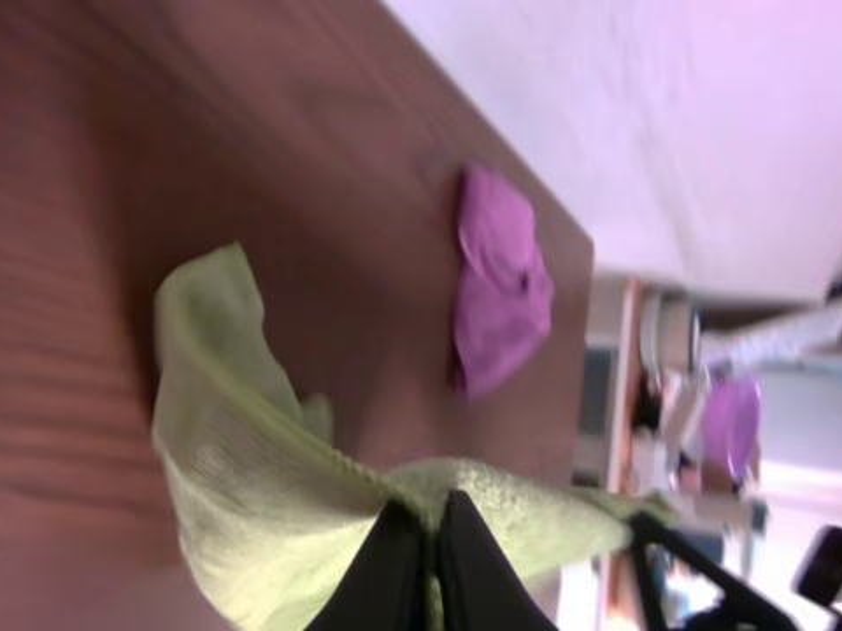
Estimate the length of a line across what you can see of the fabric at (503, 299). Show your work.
Real size ≈ 20.0 cm
Opposite edges: (501, 380), (508, 182)
Size in pixels = sqrt((508 - 501)^2 + (380 - 182)^2) = 198 px
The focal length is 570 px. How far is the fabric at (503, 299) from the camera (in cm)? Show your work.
Distance = focal length * real size / size in pixels = 570 * 20.0 / 198 = 57.6 cm
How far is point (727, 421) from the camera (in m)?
1.58
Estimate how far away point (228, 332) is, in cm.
29.7
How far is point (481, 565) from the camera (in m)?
0.07
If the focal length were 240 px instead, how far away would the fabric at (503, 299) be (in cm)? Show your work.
Distance = focal length * real size / size in pixels = 240 * 20.0 / 198 = 24.2 cm
